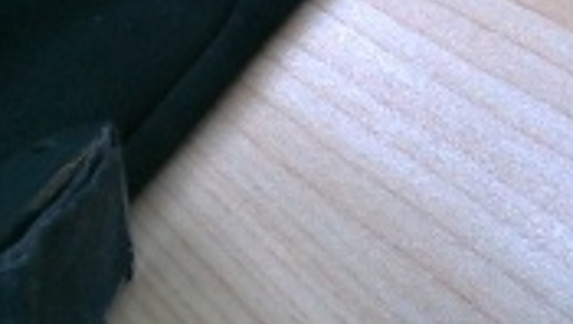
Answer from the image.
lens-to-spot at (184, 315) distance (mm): 104
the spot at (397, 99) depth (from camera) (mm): 114
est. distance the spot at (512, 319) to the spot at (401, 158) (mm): 29
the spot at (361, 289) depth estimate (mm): 103
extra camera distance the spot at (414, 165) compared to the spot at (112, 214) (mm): 24
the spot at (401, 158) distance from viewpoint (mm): 110
